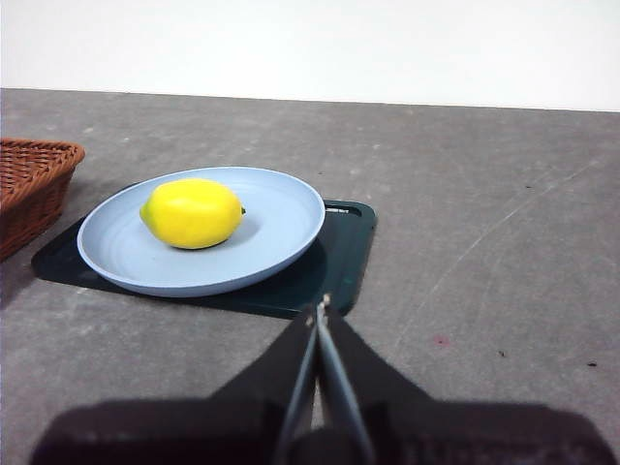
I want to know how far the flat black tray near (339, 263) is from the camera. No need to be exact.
Depth: 351 millimetres.
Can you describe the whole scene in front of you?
A yellow lemon sits on a pale blue plate, which rests on a flat dark tray on a grey surface. Part of a brown woven basket shows at the left edge, and my gripper reaches in from the bottom. The right side of the surface is mostly clear, with a few small marks on it.
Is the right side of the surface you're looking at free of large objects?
Yes, it's clear.
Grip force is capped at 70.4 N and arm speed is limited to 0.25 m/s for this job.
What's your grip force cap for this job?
70.4 N
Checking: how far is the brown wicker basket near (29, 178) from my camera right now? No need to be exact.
It's 359 millimetres away.
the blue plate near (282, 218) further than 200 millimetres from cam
yes
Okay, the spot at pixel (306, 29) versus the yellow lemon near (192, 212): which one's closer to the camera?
I'd say the yellow lemon near (192, 212).
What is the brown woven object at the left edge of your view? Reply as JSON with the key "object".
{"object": "wicker basket"}
